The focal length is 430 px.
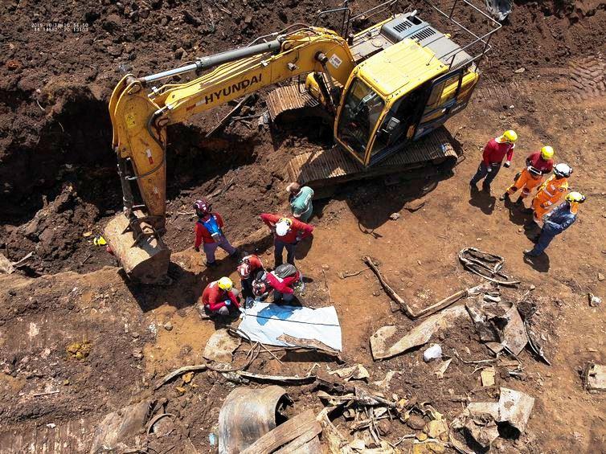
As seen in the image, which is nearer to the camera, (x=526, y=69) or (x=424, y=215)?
(x=424, y=215)

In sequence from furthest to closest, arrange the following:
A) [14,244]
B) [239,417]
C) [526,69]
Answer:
[526,69], [14,244], [239,417]

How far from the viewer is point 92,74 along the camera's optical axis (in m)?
9.38

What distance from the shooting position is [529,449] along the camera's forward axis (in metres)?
6.10

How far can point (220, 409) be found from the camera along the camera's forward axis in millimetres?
6387

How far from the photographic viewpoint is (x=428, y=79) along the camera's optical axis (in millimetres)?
7855

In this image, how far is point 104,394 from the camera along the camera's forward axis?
6.88 meters

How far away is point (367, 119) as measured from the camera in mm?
8141

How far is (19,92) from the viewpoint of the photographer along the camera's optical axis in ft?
29.7

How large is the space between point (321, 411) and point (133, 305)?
12.8 ft

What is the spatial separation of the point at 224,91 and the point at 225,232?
3263 mm

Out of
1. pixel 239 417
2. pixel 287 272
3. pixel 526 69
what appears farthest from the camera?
pixel 526 69

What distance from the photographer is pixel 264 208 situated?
9406 millimetres

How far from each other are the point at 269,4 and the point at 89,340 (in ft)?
29.2

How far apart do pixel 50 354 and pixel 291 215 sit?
15.9ft

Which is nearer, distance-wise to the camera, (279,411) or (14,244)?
(279,411)

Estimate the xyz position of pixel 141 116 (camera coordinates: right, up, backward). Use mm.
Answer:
(-2321, 1589, -6207)

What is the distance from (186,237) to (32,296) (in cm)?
301

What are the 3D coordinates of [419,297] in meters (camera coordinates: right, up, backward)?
(2.12, -1.29, -7.91)

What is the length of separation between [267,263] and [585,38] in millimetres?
11018

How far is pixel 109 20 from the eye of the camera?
396 inches

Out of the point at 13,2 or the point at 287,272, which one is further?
the point at 13,2

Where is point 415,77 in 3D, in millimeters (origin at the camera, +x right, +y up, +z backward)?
(2039, 2699, -7820)
